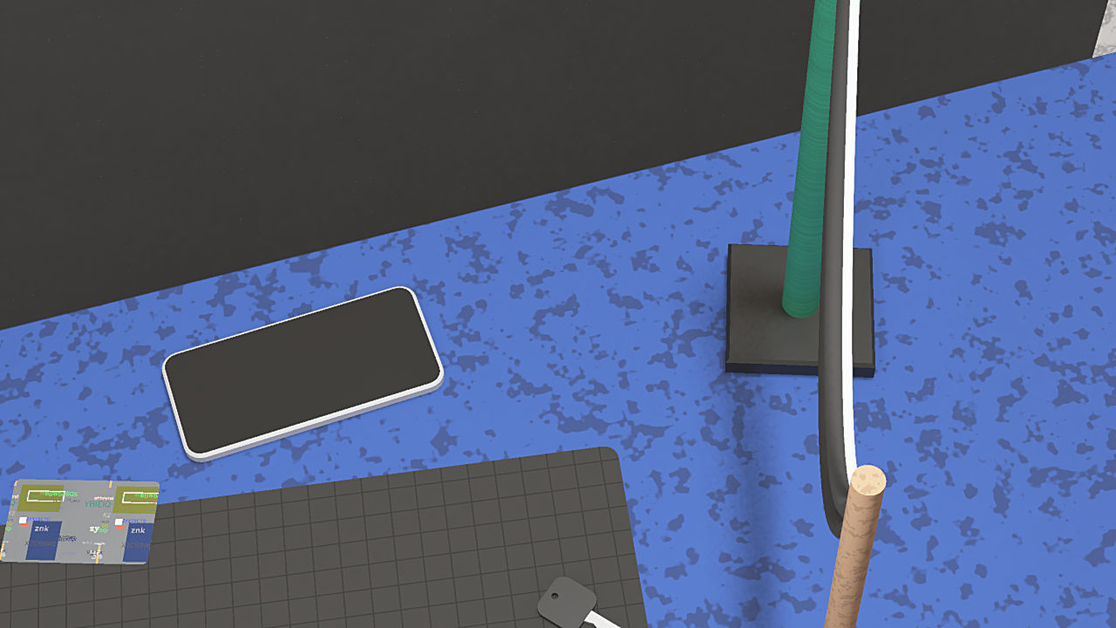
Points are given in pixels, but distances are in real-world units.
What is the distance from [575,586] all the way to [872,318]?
24.9 cm

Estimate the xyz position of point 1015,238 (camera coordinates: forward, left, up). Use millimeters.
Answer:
(1304, -286, 47)

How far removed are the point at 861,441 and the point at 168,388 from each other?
415mm

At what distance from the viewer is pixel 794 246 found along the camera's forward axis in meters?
1.20

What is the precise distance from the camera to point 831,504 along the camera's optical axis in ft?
3.12

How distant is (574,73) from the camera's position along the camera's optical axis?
1.63 metres

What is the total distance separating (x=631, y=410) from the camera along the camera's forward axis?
1.24 m

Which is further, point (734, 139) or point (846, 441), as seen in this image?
point (734, 139)

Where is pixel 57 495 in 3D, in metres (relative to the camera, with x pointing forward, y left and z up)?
(1.219, 0.293, -0.106)

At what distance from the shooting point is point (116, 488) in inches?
48.04

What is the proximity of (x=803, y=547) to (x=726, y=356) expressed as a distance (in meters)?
0.13

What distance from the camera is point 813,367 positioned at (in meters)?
1.24

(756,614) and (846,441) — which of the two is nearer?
(846,441)

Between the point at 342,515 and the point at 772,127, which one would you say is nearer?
the point at 342,515

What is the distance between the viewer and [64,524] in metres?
1.21

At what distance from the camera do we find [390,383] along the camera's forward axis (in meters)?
1.25

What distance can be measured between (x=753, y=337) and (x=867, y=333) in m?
0.07
